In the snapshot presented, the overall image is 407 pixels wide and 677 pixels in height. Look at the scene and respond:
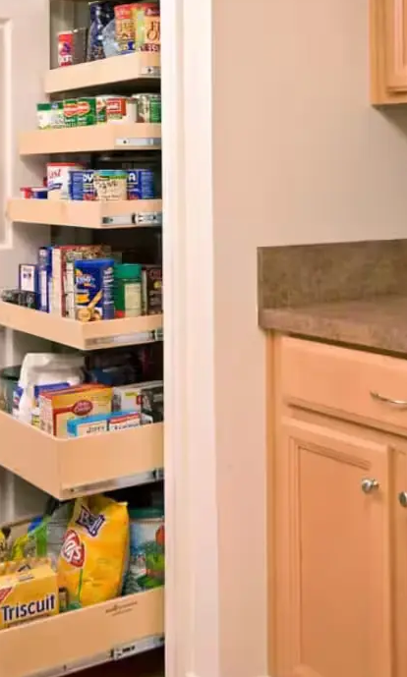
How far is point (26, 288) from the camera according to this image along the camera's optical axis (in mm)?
2589

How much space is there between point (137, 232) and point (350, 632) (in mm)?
1137

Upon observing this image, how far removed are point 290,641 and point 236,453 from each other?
1.34ft

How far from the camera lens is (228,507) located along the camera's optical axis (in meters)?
2.22

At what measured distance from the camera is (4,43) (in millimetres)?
2667

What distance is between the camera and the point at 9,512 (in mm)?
2804

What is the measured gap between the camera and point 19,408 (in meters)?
2.51

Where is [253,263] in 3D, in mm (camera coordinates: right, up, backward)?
(103, 154, -2207)

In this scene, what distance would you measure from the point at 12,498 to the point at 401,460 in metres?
1.22

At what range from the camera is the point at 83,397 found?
2347mm

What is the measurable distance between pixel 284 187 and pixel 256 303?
25 cm

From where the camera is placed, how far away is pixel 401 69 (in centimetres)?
228

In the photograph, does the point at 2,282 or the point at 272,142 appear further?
the point at 2,282

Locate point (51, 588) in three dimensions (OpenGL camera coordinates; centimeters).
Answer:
(-32, -52, -229)

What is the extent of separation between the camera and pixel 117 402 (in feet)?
7.83

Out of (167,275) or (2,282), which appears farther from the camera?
(2,282)

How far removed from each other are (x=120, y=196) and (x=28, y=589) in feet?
2.79

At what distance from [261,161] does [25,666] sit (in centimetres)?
115

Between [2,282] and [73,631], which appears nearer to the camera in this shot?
[73,631]

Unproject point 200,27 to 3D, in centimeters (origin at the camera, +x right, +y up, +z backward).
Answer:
(-1, 62, -212)

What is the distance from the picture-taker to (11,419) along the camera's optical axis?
2496mm
